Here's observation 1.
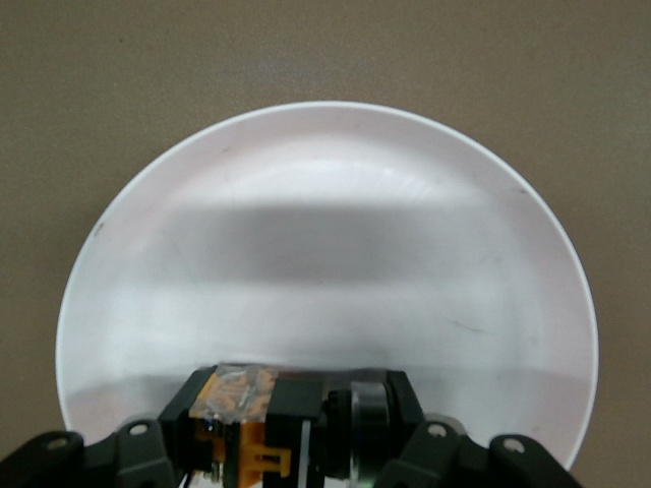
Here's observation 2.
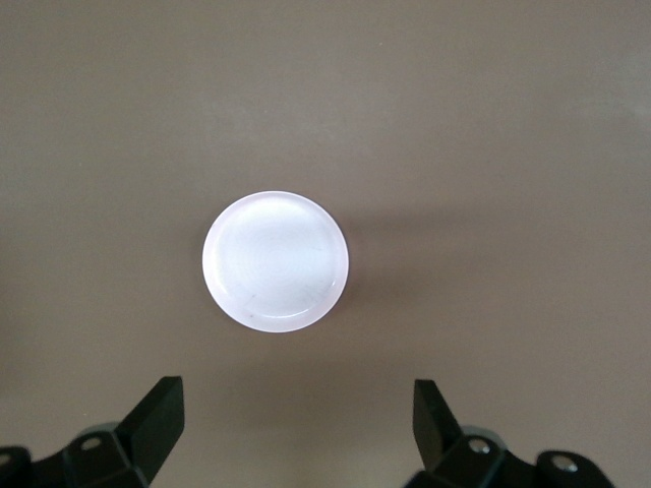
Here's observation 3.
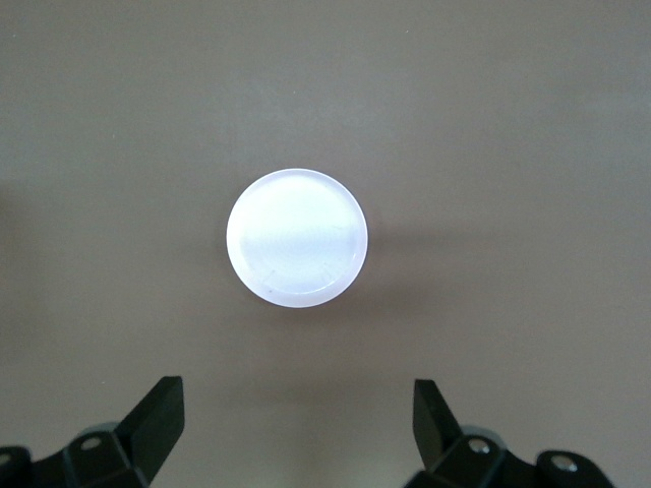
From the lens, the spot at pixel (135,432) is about 11 centimeters away.
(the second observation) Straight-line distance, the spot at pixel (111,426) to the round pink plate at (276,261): 34 centimeters.
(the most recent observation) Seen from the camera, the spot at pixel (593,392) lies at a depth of 57 centimeters.
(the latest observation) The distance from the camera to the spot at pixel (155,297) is 54 centimeters.
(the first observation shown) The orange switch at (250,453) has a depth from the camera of 11 centimeters.
